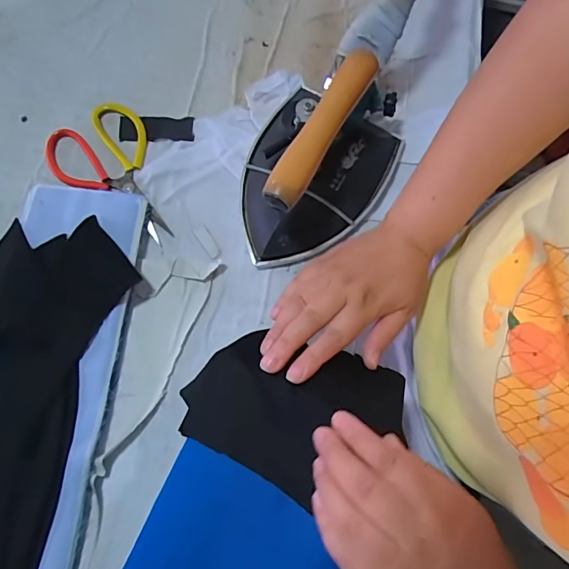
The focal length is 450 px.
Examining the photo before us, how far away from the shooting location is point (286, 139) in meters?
0.446

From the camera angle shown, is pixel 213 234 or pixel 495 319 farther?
pixel 213 234

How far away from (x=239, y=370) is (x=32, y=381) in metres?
0.231

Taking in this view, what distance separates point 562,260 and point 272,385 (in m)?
0.201

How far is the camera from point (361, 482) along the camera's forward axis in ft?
0.857

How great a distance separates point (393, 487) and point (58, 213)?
1.338ft

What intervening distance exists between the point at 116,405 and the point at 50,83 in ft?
1.248

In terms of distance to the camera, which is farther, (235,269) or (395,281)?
(235,269)

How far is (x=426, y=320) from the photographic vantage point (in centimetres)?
38.4

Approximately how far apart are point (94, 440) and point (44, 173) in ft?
0.953

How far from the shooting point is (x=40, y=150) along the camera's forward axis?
0.510 meters

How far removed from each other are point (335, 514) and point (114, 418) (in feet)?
0.842

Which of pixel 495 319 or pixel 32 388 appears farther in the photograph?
pixel 32 388

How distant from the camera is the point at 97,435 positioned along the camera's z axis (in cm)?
41.3

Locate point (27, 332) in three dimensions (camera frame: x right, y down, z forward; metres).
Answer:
(-0.248, 0.046, 0.438)

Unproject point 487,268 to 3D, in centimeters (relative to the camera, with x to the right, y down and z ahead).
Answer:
(13.7, -1.1, 30.7)

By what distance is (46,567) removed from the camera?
1.281 ft

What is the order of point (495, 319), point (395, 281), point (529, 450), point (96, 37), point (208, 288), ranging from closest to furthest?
point (529, 450)
point (495, 319)
point (395, 281)
point (208, 288)
point (96, 37)

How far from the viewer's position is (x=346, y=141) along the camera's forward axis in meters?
0.479

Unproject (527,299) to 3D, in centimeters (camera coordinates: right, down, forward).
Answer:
(13.6, 0.8, 25.3)

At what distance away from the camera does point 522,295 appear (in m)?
0.256

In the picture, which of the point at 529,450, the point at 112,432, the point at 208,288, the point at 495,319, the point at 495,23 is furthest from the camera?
the point at 495,23

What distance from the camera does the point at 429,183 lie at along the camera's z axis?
344 millimetres
